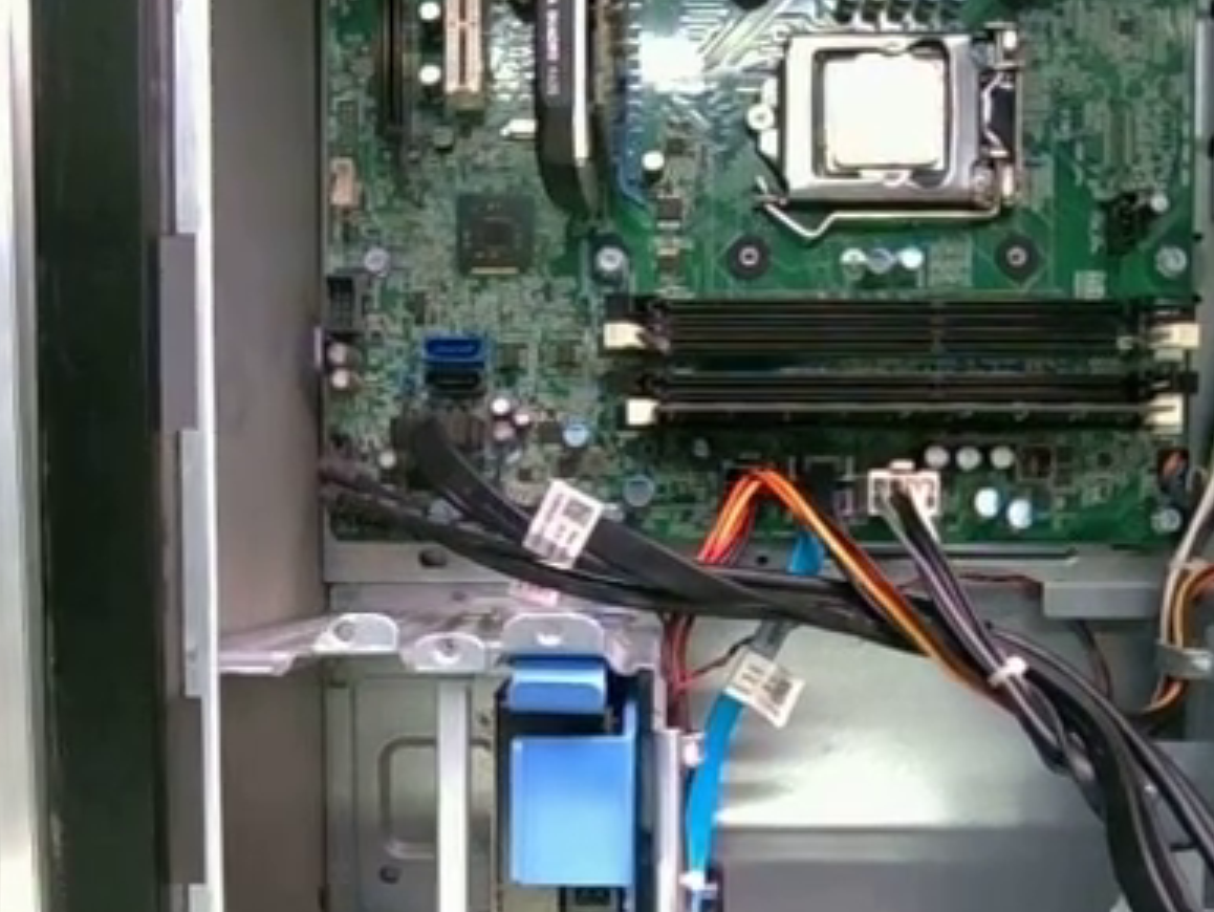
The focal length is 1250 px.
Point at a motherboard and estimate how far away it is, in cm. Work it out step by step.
Position in the image: (759, 143)
Edge pixels: (329, 181), (1194, 187)
Apparent size = √((1194 − 329)² + (187 − 181)²) = 865 px
Physical size ≈ 24.2 cm
Distance = focal length × physical size ÷ apparent size = 1250 × 24.2 ÷ 865 = 35.0 cm
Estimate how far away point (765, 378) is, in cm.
34.1
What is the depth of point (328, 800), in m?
0.372
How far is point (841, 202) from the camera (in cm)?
34.5
